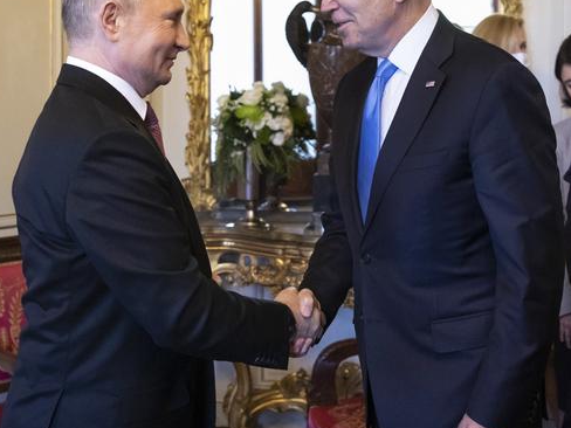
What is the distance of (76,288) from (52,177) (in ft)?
0.70

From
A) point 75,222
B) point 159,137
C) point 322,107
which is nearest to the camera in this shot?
point 75,222

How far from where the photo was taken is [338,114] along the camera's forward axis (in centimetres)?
211

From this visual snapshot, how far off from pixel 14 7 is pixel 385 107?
231 cm

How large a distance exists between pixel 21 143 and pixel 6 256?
0.55 metres

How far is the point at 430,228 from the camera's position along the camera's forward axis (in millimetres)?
1776

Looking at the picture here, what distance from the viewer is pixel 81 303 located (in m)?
1.70

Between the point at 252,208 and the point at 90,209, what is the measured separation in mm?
2634

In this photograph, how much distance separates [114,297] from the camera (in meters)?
1.70

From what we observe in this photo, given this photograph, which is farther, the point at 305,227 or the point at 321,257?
the point at 305,227

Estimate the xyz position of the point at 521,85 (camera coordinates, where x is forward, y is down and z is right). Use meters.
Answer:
(1.75, -0.25, 0.45)

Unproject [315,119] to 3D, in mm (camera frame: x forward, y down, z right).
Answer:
(4332, -449, 142)

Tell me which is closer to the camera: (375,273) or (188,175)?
(375,273)

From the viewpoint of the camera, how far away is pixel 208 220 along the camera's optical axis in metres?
4.39

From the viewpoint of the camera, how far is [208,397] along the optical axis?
1939mm

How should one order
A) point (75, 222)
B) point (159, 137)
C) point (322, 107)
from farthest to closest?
1. point (322, 107)
2. point (159, 137)
3. point (75, 222)

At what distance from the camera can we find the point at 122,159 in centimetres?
163

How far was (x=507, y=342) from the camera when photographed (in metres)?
1.71

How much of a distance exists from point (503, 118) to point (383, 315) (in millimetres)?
474

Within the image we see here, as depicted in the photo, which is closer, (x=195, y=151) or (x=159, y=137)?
(x=159, y=137)

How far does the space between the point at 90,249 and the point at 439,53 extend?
31.3 inches

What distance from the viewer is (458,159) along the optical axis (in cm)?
175

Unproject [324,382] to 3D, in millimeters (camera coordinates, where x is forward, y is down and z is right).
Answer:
(3207, 594, 138)
